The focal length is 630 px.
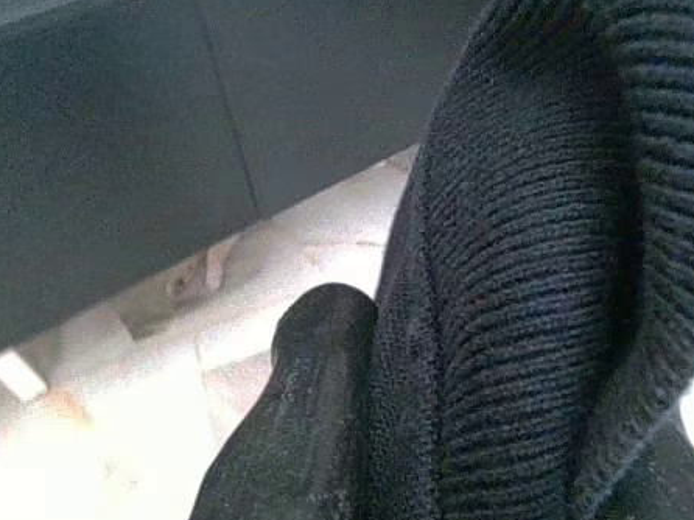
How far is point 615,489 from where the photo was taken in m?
0.058

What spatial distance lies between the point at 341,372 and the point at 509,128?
0.109ft

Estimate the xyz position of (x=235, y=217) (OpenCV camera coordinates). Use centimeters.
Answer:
(-12.6, -4.7, 72.8)

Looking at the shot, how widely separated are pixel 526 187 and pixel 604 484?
2.9cm

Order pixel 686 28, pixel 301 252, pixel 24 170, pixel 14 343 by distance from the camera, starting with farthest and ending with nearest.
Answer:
1. pixel 301 252
2. pixel 14 343
3. pixel 24 170
4. pixel 686 28

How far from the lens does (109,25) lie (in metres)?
0.522

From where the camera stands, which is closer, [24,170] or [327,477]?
[327,477]

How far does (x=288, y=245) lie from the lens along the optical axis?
100.7 cm

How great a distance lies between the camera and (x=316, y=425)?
0.065 m

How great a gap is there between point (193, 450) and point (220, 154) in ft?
1.282

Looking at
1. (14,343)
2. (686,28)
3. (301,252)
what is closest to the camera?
(686,28)

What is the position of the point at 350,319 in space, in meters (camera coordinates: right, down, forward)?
(0.001, 0.008, 0.086)

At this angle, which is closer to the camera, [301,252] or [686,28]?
[686,28]

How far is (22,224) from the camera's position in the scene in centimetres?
59.8

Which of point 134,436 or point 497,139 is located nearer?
point 497,139

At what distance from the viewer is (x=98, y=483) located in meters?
0.797

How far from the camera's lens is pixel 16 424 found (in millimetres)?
860

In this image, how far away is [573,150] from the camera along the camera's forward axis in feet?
0.195

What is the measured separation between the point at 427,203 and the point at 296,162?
0.666 metres

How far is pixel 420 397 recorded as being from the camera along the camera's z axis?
0.206 ft

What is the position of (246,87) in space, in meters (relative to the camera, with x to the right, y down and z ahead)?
(-0.096, -0.165, 0.624)
